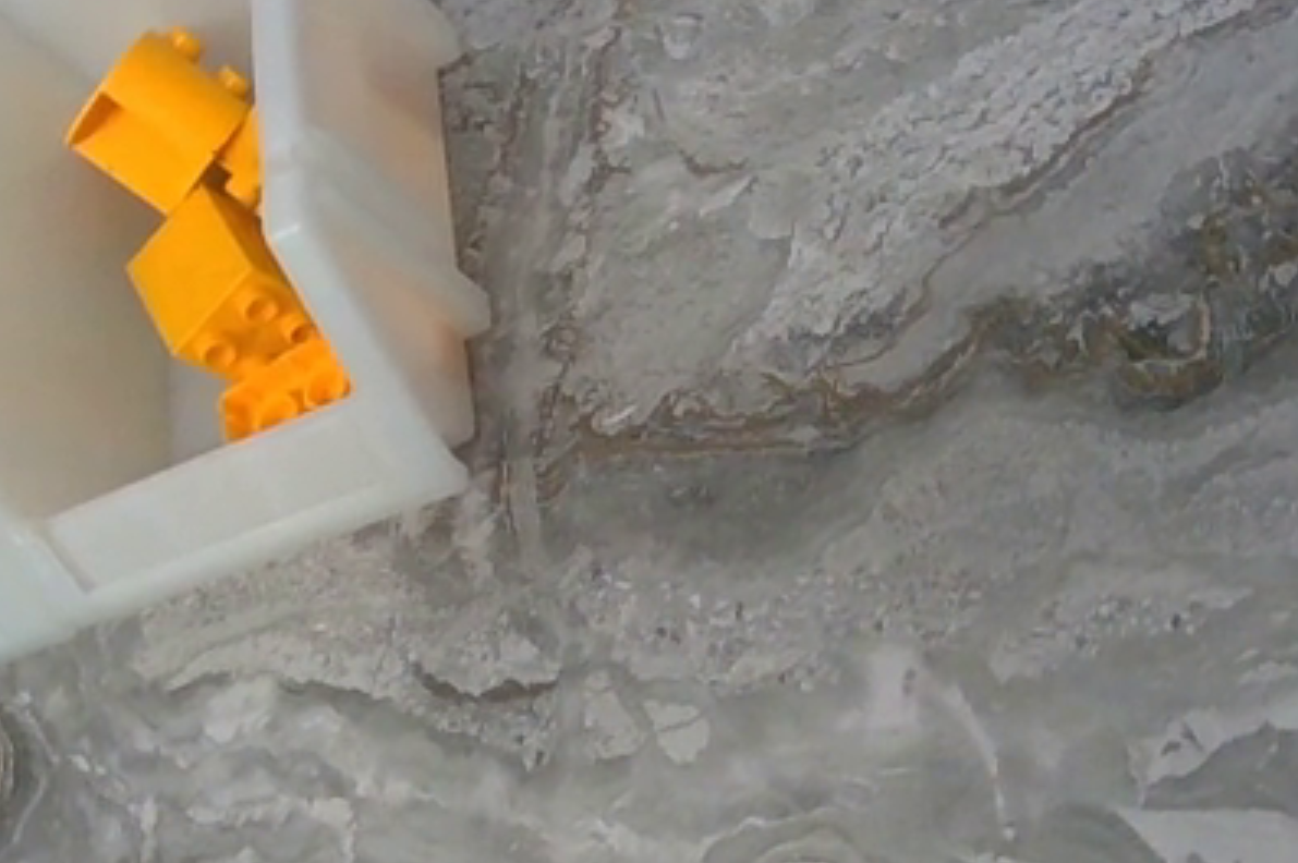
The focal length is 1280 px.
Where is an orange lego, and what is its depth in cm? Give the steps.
Location: (207, 279)
Endpoints: (174, 213), (257, 369)
Span in pixels = sqrt((257 - 174)^2 + (369 - 213)^2) = 177 px
Actual span ≈ 4.7 cm
Depth = focal length * actual span / span in pixels = 1280 * 4.7 / 177 = 34.0 cm
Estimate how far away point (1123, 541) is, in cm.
24.1
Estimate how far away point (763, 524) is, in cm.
27.5
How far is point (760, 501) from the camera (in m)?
0.277
